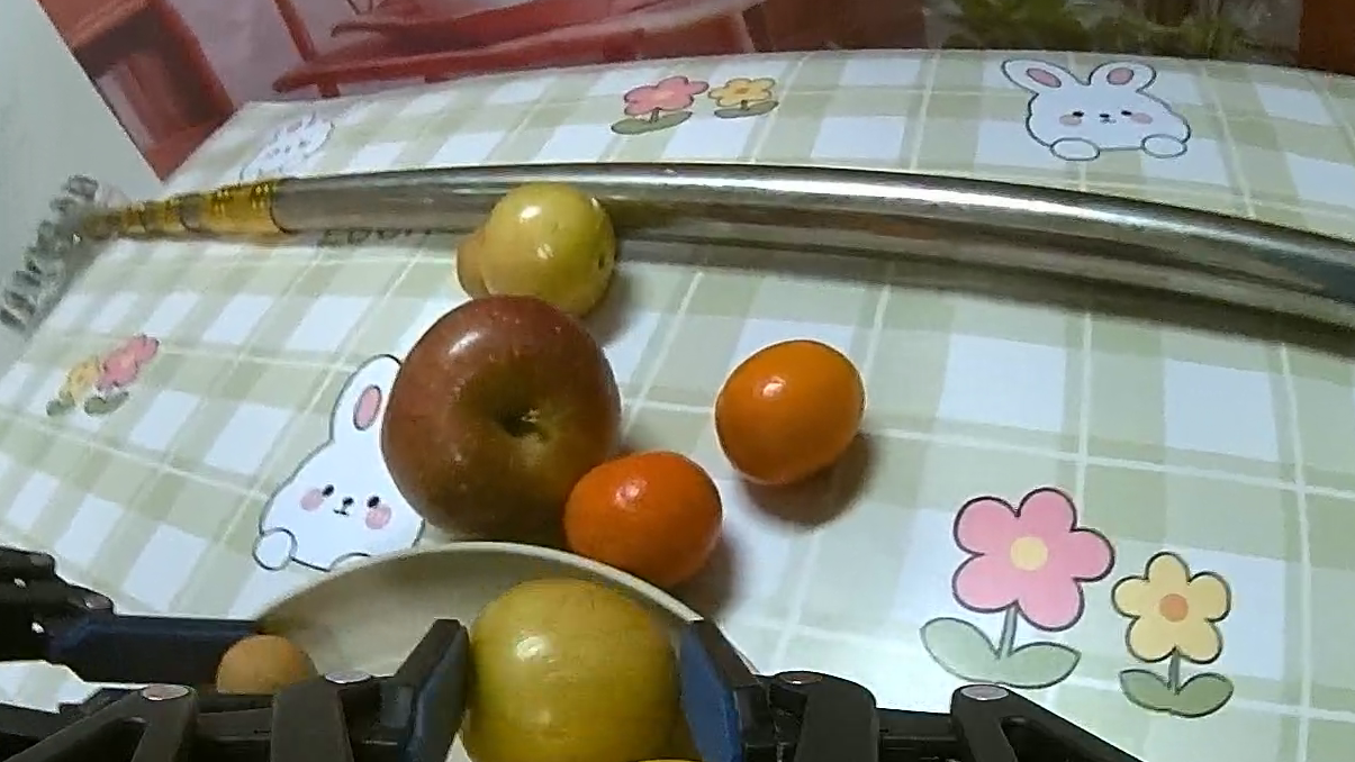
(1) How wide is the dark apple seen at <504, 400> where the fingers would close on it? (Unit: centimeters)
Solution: About 5.6 centimeters.
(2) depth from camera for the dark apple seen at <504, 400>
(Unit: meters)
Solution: 0.211 meters.
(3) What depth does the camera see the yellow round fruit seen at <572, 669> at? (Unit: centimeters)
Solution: Depth: 13.8 centimeters.
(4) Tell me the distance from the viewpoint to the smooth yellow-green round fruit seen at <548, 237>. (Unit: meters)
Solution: It's 0.272 meters away.
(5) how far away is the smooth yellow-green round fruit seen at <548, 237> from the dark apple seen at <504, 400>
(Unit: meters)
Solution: About 0.084 meters apart.
